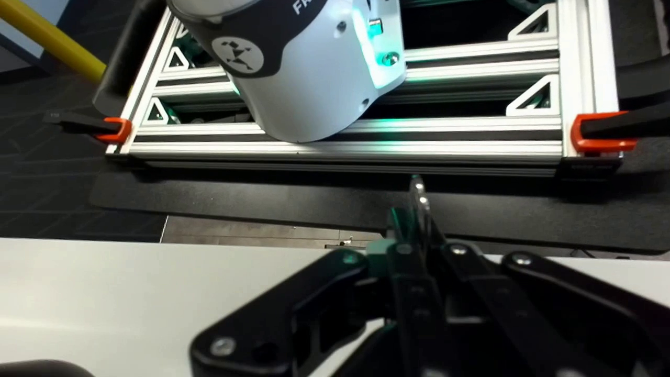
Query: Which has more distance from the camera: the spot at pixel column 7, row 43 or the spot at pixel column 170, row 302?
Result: The spot at pixel column 7, row 43.
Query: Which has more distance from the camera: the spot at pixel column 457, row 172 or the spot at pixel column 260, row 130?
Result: The spot at pixel column 260, row 130.
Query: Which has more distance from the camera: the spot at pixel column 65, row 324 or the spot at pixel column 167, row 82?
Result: The spot at pixel column 167, row 82.
